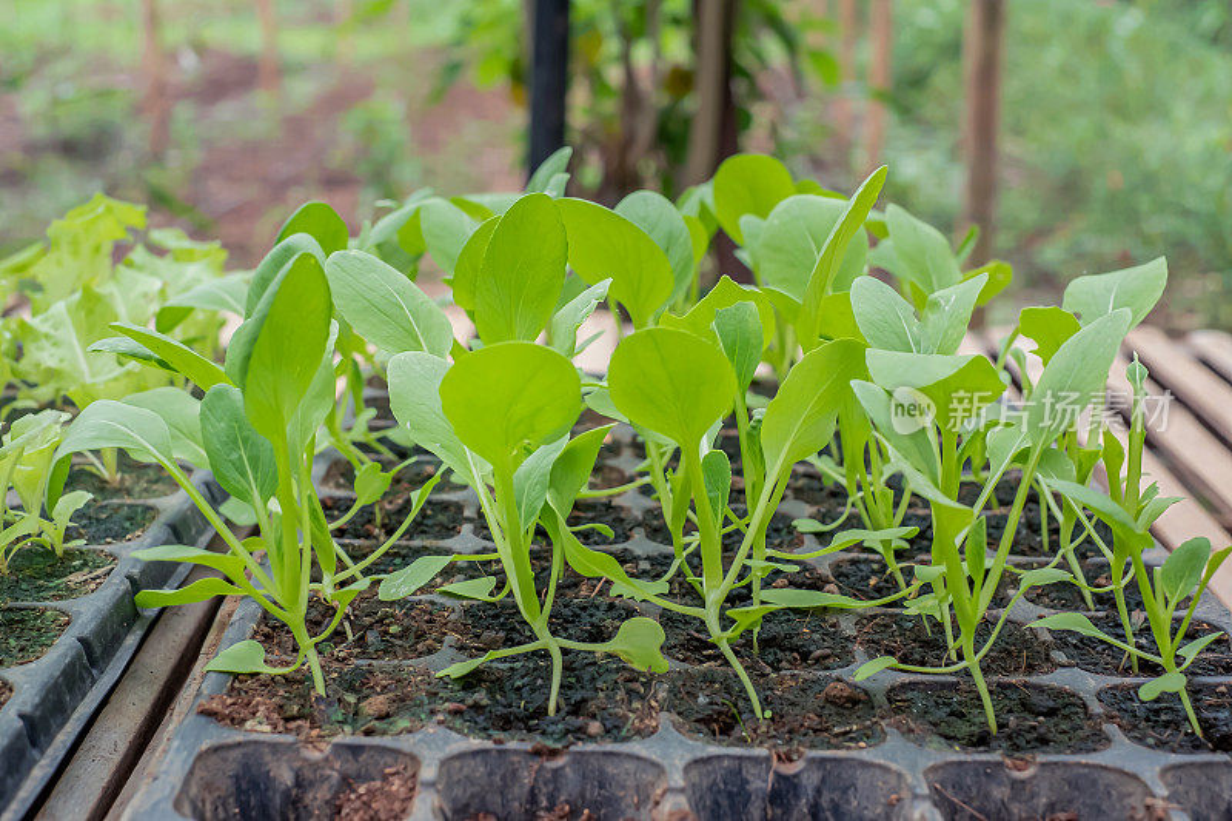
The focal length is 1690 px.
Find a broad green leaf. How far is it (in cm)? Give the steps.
Pixel: (287, 348)
Edges: (262, 435), (314, 259)
Apparent span = √((314 - 262)² + (435 - 259)²) = 184 px
Real span ≈ 3.6 cm
Depth = focal length × real span / apparent span = 1690 × 3.6 / 184 = 33.1 cm
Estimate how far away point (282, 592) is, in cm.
36.3
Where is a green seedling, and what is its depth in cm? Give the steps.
Pixel: (512, 479)
Edges: (465, 353), (555, 710)
Apparent span = √((555 - 465)² + (710 - 353)²) = 368 px
Real span ≈ 7.8 cm
Depth = focal length × real span / apparent span = 1690 × 7.8 / 368 = 35.8 cm
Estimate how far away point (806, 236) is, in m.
0.426
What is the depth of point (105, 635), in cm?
38.0
